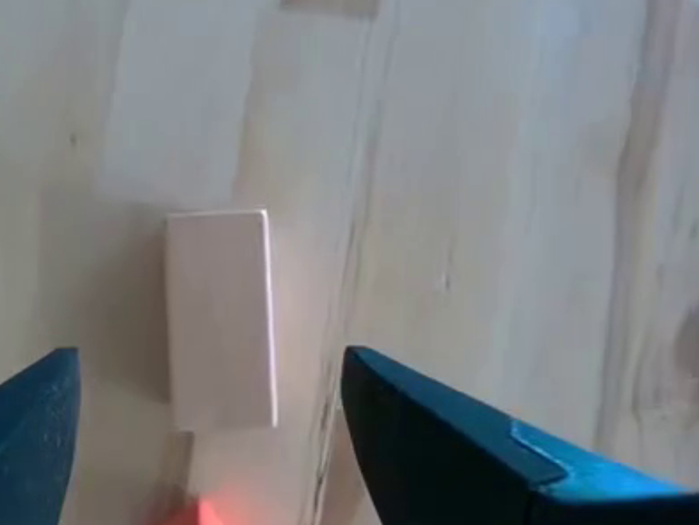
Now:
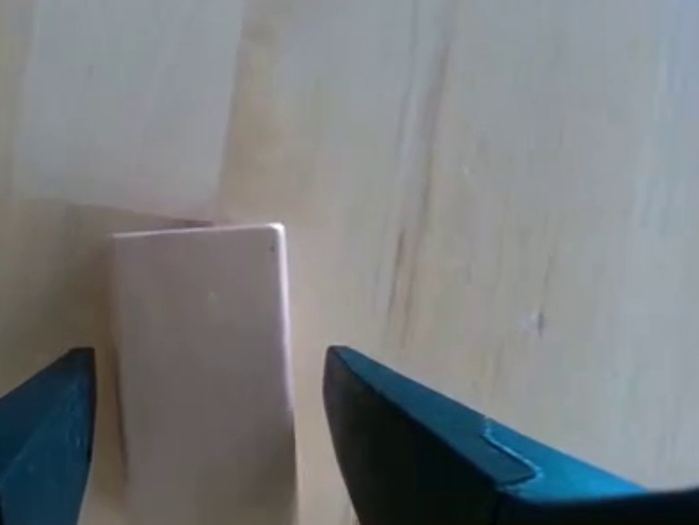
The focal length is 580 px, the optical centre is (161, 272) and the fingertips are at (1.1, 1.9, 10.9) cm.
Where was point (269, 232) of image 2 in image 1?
[258, 215]
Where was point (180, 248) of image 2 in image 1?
[204, 220]
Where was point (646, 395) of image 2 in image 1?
[521, 342]
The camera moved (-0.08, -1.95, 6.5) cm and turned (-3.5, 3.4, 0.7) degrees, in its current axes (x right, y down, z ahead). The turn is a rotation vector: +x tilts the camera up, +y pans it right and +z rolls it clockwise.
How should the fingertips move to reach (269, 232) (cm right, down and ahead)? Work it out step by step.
Match in image 1: (258, 215)
Lens distortion: small
Without the rotation = (258, 215) rotated by (3.5, -3.4, -0.7) degrees = (223, 179)
Disparity in y = 179 - 232 = -53 px
Pixels from centre = 179 - 272 = -93 px
Depth = (focal length * move down - pixels from centre * move ahead) / disparity = (580 * (-1.95) - (-93) * 6.5) / (-53) = (-1131 - (-604.5)) / (-53) = -526.5 / (-53) = 9.9 cm
Right of the camera = (x - centre x) * depth / focal length = (269 - 161) * 9.9 / 580 = 1.8 cm
Down from the camera = (y - centre y) * depth / focal length = (232 - 272) * 9.9 / 580 = -0.7 cm
From the fingertips = (right, down, depth) - fingertips = (1.8, -0.7, 9.9) - (1.1, 1.9, 10.9) = (0.7, -2.6, -1.0) cm
Is that point where the fingertips would close? no
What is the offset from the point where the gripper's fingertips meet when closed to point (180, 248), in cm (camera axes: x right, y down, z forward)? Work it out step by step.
Match in image 1: (204, 220)
Lens distortion: small
Without the rotation = (204, 220) rotated by (3.5, -3.4, -0.7) degrees = (169, 184)
Disparity in y = 184 - 248 = -64 px
Pixels from centre = 184 - 272 = -88 px
Depth = (focal length * move down - pixels from centre * move ahead) / disparity = (580 * (-1.95) - (-88) * 6.5) / (-64) = (-1131 - (-572)) / (-64) = -559 / (-64) = 8.7 cm
Right of the camera = (x - centre x) * depth / focal length = (180 - 161) * 8.7 / 580 = 0.3 cm
Down from the camera = (y - centre y) * depth / focal length = (248 - 272) * 8.7 / 580 = -0.4 cm
From the fingertips = (right, down, depth) - fingertips = (0.3, -0.4, 8.7) - (1.1, 1.9, 10.9) = (-0.8, -2.3, -2.2) cm
Is that point where the fingertips would close? no
